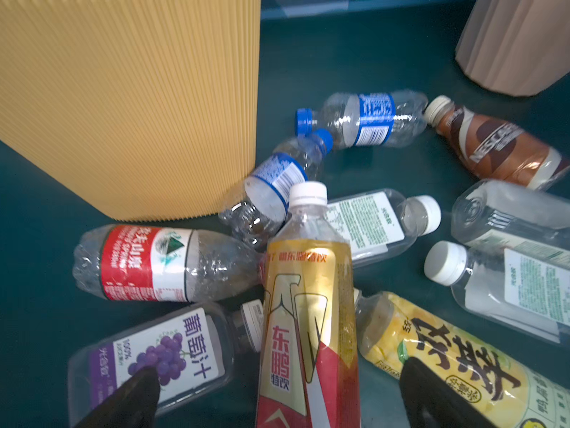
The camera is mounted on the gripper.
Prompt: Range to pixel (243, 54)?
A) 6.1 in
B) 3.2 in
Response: A

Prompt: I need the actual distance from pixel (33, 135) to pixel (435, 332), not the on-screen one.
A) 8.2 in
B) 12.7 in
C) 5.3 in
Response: B

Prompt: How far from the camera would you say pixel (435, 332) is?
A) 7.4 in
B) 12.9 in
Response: A

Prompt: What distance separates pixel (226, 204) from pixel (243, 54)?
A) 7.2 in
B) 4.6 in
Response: B

